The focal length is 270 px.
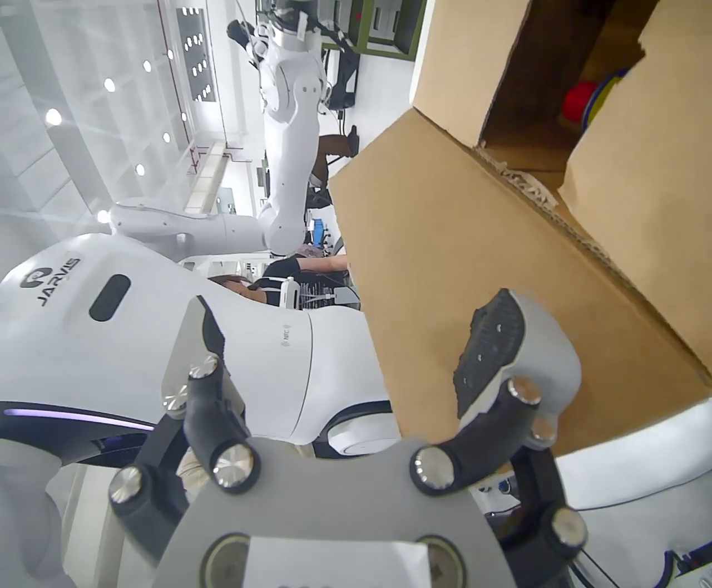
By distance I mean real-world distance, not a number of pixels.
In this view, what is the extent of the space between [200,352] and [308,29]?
0.465 m

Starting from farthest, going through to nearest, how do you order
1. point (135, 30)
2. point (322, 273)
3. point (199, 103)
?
point (199, 103) > point (135, 30) > point (322, 273)

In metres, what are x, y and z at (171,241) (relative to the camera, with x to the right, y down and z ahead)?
(-0.348, -0.083, 0.514)

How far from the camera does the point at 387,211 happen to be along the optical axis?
0.220m

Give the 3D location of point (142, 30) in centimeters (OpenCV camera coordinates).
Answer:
(-363.5, -449.8, 421.0)

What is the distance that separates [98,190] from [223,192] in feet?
7.156

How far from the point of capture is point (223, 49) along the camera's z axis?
451.6 centimetres

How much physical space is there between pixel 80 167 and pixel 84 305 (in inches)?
210.83

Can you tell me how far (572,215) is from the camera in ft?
0.413

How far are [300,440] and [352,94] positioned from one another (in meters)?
3.574

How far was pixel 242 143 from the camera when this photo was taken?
5614mm

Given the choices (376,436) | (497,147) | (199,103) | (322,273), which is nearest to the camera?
(497,147)

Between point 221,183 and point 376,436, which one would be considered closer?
point 376,436

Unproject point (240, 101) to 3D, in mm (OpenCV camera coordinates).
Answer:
(-2131, -3600, 5083)

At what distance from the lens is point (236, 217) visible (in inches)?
23.19

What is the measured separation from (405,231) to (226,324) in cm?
29.4

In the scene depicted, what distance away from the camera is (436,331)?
0.519ft

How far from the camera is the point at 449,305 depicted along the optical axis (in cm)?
15.8

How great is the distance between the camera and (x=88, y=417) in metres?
0.263

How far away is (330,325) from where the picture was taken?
0.437 meters

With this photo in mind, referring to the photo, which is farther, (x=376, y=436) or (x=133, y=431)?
(x=376, y=436)

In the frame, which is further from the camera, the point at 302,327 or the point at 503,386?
the point at 302,327

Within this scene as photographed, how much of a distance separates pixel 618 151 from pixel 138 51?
6.907m
